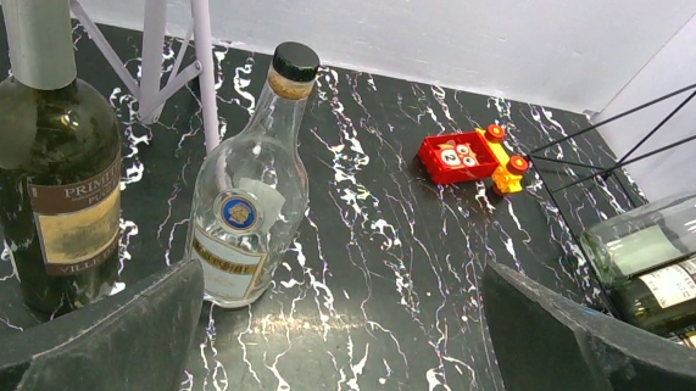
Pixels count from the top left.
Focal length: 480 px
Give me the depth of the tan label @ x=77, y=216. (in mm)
About 300 millimetres from the camera.

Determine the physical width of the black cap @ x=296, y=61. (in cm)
Roughly 2.7 centimetres.

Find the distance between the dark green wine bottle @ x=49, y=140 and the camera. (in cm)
It's about 26.1 centimetres away.

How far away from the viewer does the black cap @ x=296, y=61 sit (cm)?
The camera is 28.7 centimetres from the black cap @ x=296, y=61.

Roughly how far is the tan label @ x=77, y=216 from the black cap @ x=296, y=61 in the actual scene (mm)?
That's roughly 169 millimetres.

